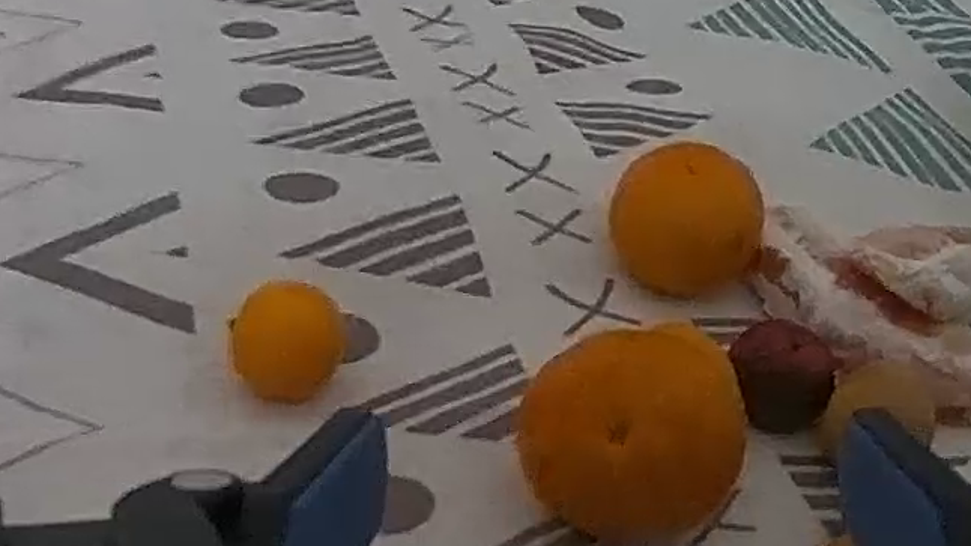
Operator: In an upside-down mirrored copy of this picture, flipped only top to bottom, which half holds the large orange at <635, 426>: right or left?
Options: right | left
Robot: right
Operator: For the large orange at <635, 426> to come early in a sideways sweep across the picture, which side should the sweep start on, left or right?
Options: left | right
Robot: right
